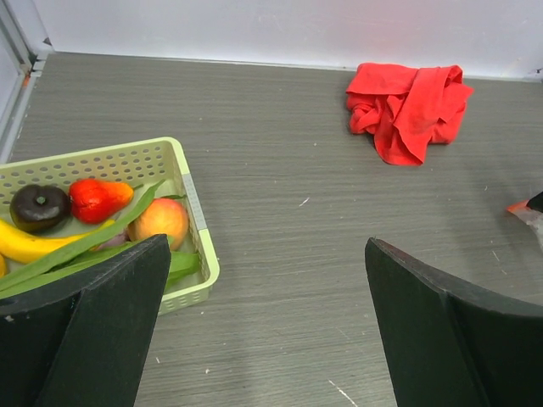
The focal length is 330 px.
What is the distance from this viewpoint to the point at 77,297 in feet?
0.26

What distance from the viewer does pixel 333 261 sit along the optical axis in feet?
1.53

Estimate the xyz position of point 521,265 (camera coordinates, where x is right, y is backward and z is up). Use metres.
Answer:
(0.390, -0.512, -0.095)

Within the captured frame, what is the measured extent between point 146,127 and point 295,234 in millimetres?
300

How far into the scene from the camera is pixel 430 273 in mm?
98

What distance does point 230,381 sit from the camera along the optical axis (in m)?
0.37

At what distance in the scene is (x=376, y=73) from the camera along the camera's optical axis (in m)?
0.61

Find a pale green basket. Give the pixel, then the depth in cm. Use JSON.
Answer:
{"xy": [196, 222], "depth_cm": 37.3}

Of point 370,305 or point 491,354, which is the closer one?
point 491,354

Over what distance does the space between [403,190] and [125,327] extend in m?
0.53

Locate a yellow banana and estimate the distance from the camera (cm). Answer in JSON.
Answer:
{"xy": [26, 241], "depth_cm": 37.6}

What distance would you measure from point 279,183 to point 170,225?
7.74 inches

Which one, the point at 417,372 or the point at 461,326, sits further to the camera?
the point at 417,372

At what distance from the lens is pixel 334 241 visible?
48.4cm

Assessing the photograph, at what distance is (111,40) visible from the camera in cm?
62.0

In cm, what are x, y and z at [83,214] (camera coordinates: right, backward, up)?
(-23.2, -40.6, -1.1)

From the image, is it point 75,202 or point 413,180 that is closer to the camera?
point 75,202

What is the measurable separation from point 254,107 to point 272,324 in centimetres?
38.1

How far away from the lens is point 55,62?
591 mm
